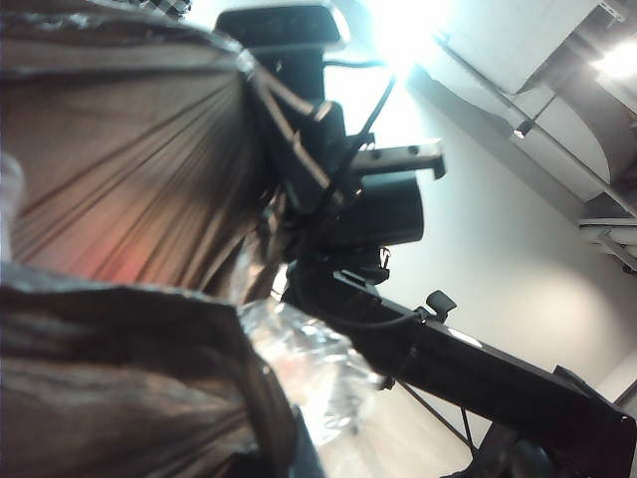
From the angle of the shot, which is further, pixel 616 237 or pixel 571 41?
pixel 616 237

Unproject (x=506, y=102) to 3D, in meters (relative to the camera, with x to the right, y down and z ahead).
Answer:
(1.612, -1.246, 4.087)

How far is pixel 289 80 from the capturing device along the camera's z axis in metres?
0.263

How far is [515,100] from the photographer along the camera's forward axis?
13.461 ft

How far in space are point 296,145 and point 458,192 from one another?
15.565ft

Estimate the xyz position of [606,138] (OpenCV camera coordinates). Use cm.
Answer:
(233.0, -84.6, 378.4)

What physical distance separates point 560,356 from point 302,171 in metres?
5.303

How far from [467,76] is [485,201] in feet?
4.233

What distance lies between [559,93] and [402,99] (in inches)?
63.23

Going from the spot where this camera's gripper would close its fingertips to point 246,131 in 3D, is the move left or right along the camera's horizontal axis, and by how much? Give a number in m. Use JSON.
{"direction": "left", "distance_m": 0.023}

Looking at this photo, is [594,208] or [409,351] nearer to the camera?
[409,351]

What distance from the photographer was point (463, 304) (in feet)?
15.360

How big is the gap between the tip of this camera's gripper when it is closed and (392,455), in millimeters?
2832

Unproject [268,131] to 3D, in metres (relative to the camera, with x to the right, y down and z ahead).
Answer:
(-0.024, -0.045, 0.187)

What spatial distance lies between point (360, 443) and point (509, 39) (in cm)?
286.8

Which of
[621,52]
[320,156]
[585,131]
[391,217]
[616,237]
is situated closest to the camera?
[320,156]

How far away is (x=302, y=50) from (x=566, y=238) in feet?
16.989

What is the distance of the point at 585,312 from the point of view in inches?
187.76

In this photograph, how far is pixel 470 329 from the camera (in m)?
4.684

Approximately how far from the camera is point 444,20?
11.848 ft

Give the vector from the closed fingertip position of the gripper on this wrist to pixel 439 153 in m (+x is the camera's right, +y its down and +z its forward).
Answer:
(0.070, -0.085, 0.149)

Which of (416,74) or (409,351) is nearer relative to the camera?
(409,351)

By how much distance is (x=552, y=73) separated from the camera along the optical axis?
3.527m

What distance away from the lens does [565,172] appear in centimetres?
461.8

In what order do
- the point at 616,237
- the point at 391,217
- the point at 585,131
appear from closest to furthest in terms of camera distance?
the point at 391,217 < the point at 585,131 < the point at 616,237

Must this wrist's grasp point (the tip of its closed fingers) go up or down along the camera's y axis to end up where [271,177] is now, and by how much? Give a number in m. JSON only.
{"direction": "up", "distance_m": 0.067}

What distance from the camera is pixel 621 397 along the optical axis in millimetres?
4629
